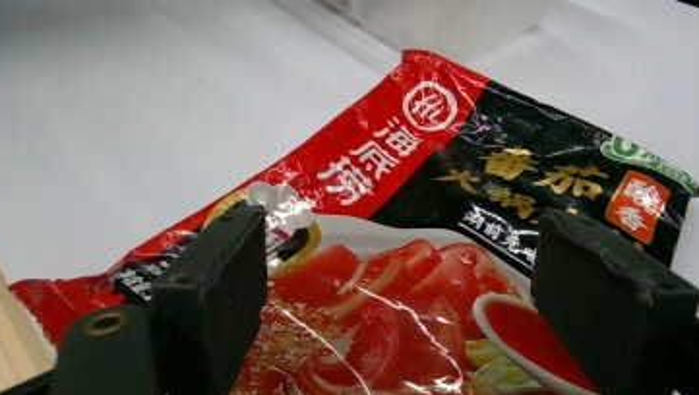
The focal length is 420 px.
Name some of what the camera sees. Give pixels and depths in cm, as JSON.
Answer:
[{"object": "red sachet", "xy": [454, 221], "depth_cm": 14.4}]

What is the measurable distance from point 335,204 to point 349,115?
49 millimetres

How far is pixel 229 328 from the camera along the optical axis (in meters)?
0.073

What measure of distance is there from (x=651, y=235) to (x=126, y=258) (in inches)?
6.90

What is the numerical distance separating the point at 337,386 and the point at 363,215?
0.066 metres

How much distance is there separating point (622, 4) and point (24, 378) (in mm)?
455

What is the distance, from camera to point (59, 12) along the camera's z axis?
30.2 cm

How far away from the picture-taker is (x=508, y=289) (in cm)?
12.4

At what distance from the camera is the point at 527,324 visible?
0.117m

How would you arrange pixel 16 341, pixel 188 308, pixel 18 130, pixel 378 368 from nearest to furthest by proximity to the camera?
pixel 188 308 < pixel 378 368 < pixel 16 341 < pixel 18 130

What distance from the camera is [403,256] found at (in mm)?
133

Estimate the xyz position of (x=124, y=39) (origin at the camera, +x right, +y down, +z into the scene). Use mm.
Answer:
(-148, -104, 280)

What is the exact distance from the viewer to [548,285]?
0.089 metres

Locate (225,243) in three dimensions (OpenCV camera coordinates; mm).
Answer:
(-23, 8, 78)

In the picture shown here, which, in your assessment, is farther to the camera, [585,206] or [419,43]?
[419,43]

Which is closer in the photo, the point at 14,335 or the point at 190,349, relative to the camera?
the point at 190,349

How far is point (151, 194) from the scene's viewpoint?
0.627 ft

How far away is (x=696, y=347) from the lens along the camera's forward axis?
0.196ft
